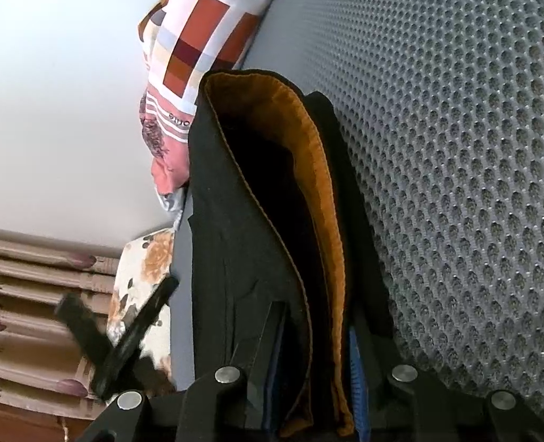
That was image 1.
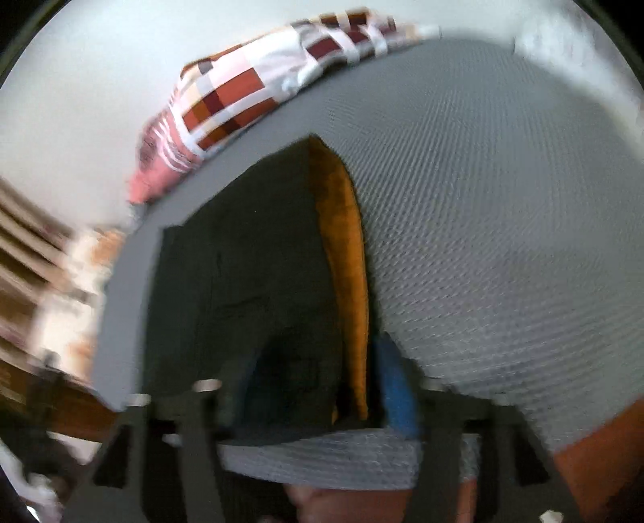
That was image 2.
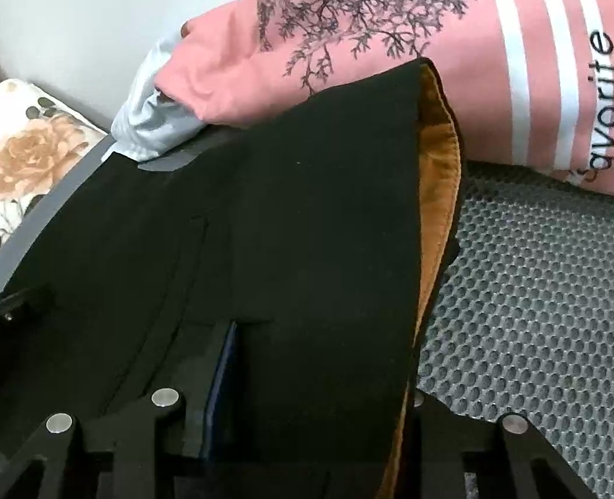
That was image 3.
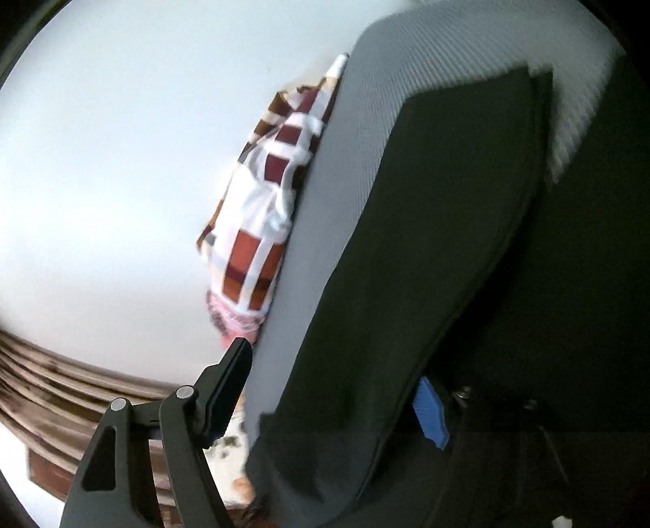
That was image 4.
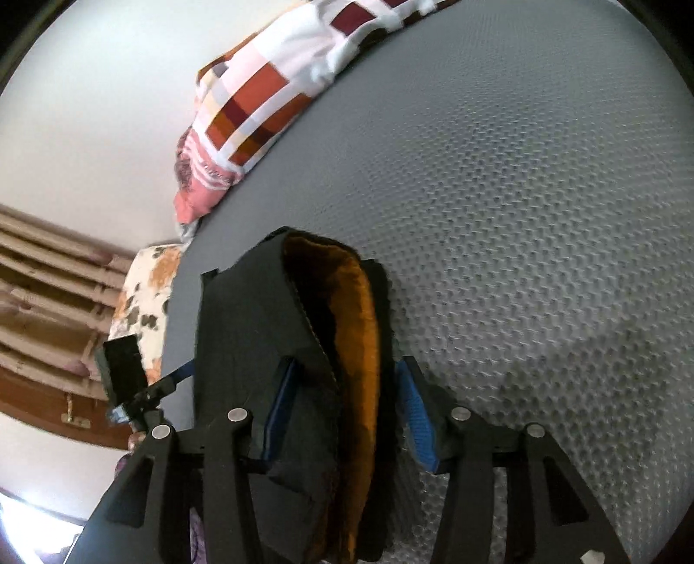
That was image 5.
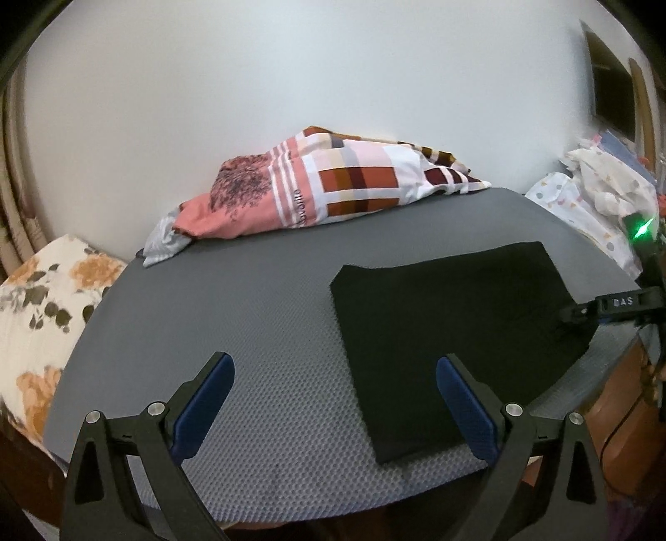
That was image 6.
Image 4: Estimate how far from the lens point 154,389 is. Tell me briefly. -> Its depth is about 110.6 centimeters.
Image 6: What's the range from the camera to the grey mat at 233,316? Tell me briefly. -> Maybe 34.2 centimeters.
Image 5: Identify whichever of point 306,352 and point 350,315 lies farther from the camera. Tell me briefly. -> Point 350,315, it's more distant.
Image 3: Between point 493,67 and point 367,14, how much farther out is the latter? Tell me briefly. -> Point 367,14 is 3.2 centimeters farther back.
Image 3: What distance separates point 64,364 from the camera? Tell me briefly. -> Looks like 15.3 centimeters.
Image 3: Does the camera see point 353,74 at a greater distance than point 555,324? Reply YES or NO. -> YES
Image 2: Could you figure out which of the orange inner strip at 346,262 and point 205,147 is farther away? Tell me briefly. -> Probably point 205,147.
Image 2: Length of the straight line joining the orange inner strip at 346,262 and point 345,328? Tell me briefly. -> Estimated: 3.9 centimeters.
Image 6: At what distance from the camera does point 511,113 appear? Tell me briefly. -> I'd estimate 59.4 centimeters.
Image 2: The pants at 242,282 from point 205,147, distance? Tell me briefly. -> Just about 38.8 centimeters.
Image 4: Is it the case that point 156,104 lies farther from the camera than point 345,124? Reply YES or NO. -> YES
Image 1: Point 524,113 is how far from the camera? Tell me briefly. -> The depth is 7.3 centimeters.
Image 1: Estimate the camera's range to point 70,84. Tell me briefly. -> It's roughly 63.9 centimeters from the lens.
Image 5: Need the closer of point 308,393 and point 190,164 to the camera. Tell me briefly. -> Point 308,393 sits closer.
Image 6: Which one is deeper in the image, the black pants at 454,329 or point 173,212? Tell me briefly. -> Farther: point 173,212
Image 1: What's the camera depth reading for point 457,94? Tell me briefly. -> Maybe 9.9 centimeters.
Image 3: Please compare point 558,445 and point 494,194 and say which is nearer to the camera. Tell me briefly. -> Point 558,445, by the look of it.
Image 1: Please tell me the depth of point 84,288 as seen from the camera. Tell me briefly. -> Roughly 119.6 centimeters from the viewpoint.
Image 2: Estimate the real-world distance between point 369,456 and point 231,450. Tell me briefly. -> Straight line: 10.9 centimeters.
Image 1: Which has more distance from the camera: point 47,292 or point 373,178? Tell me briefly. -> I'd go with point 47,292.
